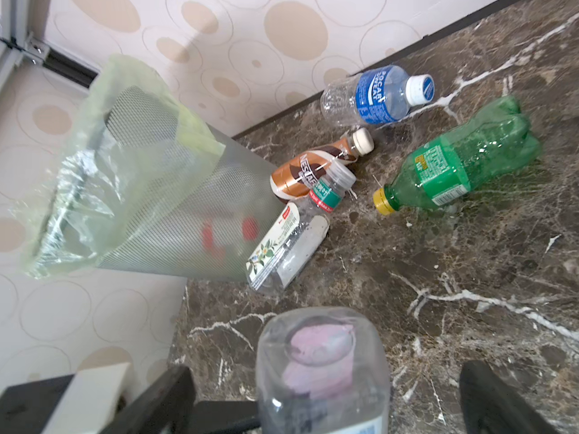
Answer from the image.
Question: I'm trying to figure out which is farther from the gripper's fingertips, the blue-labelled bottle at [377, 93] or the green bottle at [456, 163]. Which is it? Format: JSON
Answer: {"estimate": "blue-labelled bottle"}

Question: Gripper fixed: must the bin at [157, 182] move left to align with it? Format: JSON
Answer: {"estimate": false}

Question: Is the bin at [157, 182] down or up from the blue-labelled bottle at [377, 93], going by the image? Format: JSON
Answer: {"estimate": "down"}

